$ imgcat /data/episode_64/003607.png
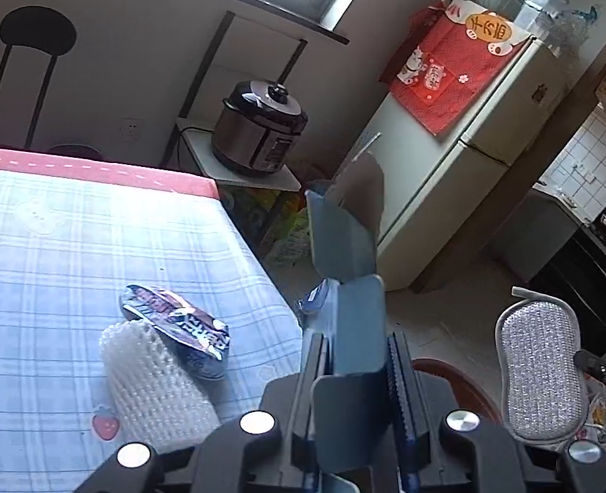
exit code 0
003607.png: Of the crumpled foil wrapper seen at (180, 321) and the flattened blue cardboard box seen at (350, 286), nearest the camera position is the flattened blue cardboard box.
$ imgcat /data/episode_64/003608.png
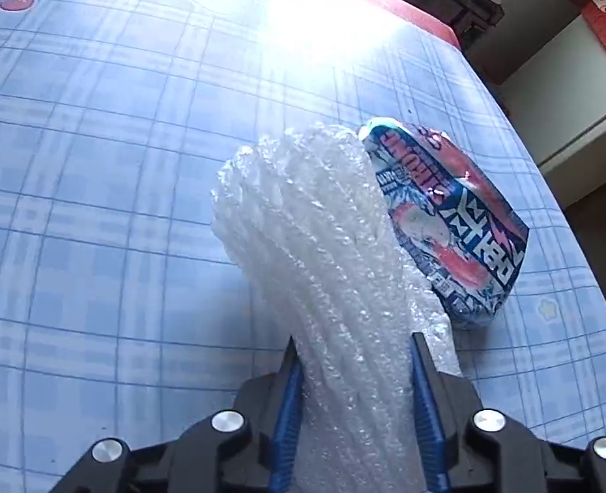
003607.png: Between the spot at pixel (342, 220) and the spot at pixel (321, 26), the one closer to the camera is the spot at pixel (342, 220).
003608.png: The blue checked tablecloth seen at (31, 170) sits fourteen centimetres from the camera.
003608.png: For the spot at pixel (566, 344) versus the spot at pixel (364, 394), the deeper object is the spot at pixel (566, 344).
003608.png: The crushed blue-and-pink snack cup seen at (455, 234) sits nineteen centimetres from the camera.
